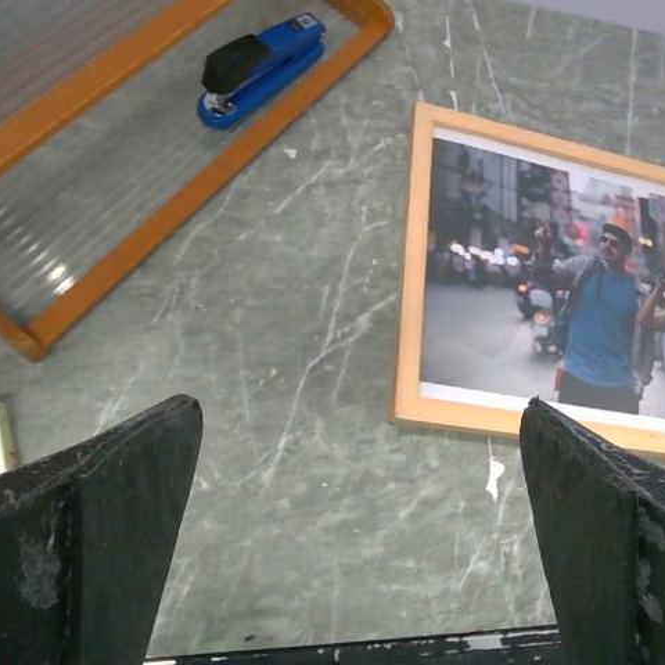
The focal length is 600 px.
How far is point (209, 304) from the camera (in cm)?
50.9
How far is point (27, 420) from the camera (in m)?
0.442
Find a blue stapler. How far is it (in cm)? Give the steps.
Position in the image: (255, 65)
Endpoints: (237, 39), (278, 92)
Span in pixels = √((278 − 237)² + (92 − 39)²) = 67 px
Real span ≈ 6.3 cm
Depth = focal length × real span ÷ span in pixels = 600 × 6.3 ÷ 67 = 56.4 cm
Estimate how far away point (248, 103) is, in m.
0.554
